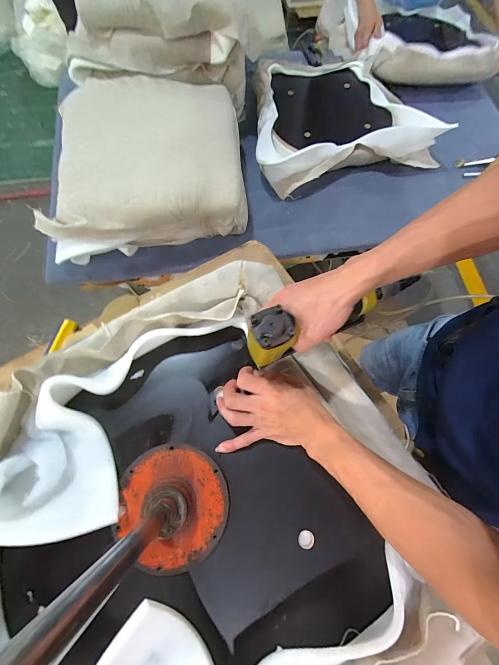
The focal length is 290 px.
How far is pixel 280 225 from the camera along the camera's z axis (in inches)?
37.80

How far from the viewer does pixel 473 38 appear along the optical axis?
3.808ft

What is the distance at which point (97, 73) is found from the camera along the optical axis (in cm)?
91.8

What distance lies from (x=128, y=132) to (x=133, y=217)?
0.790 feet

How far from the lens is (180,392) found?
436 mm

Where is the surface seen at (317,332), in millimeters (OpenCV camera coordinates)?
(76, 0, 328)

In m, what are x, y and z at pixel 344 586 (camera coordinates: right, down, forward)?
(0.115, 0.308, 0.356)

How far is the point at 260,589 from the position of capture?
357 millimetres

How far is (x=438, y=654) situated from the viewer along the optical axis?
1.070 ft

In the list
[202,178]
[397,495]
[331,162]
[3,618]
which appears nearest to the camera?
[397,495]

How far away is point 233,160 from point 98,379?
697mm

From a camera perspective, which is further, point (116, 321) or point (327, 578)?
point (116, 321)

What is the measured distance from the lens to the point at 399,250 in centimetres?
29.8

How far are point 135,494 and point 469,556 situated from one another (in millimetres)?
357

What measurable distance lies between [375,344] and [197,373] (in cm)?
53.6

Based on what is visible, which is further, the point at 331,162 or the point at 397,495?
the point at 331,162

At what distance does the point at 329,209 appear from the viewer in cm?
99.1

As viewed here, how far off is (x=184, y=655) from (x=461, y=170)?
1401 millimetres

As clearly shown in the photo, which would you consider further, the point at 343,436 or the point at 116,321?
the point at 116,321

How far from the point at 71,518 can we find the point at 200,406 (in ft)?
0.636

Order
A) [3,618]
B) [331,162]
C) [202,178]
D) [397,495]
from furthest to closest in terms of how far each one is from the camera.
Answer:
[331,162] > [202,178] > [3,618] > [397,495]

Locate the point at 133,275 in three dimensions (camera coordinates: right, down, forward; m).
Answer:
(-0.357, -0.177, 0.900)

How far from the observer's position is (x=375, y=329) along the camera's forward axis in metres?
1.051
